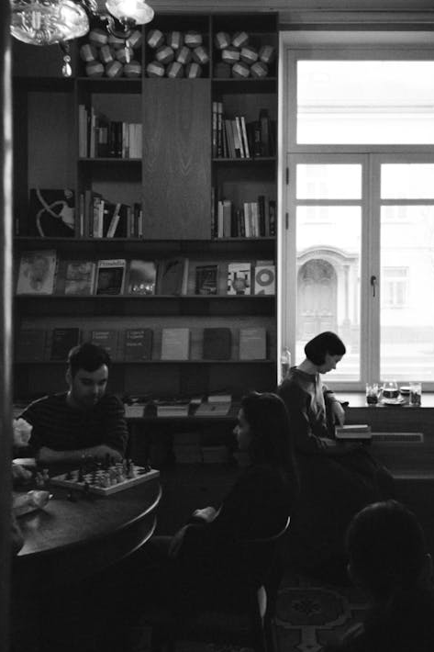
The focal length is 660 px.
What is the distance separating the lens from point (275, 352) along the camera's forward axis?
4.30 m

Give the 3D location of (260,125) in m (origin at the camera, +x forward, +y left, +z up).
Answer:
(4.26, -0.28, 1.30)

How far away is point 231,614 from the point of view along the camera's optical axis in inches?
82.6

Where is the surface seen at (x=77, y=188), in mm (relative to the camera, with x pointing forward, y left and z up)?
(4209, 897, 882)

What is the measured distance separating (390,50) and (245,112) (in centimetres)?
115

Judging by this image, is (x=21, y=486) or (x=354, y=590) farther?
(x=354, y=590)

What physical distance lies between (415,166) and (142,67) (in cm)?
204

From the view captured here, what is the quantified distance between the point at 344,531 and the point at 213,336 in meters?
1.56

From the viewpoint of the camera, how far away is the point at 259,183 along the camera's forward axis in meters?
4.55

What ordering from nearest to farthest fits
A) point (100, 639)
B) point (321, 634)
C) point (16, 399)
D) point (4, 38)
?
point (4, 38)
point (100, 639)
point (321, 634)
point (16, 399)

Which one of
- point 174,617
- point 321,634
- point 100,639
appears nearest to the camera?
point 174,617

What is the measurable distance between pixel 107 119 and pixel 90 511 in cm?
307

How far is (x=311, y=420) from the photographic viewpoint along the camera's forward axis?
371 cm

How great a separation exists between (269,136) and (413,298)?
157cm

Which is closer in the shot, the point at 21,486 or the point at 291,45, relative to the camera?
the point at 21,486

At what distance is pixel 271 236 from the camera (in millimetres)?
4262

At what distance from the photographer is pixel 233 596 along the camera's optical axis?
82.3 inches

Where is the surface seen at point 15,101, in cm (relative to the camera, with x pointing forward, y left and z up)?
(445, 137, 153)

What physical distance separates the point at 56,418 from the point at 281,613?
1392 mm

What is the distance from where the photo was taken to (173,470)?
408cm

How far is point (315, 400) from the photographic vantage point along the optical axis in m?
3.81

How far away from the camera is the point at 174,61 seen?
4253 mm

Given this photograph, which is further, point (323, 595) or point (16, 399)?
point (16, 399)
